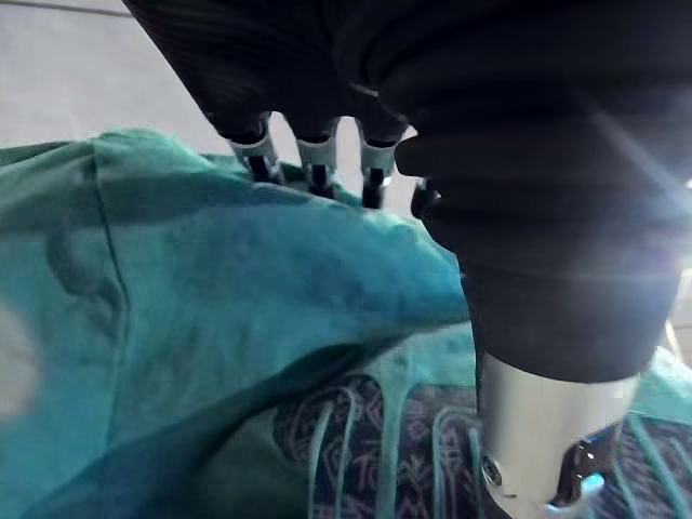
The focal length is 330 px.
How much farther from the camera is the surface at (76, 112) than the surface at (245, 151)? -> Approximately 39.4cm.
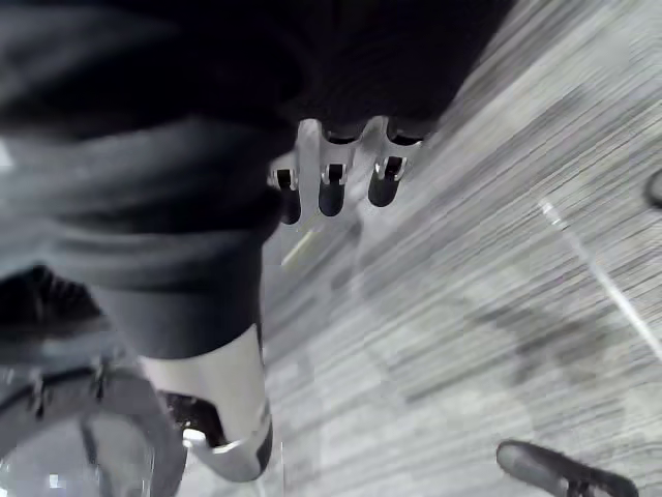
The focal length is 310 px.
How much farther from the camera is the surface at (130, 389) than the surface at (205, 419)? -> Approximately 51.3cm.
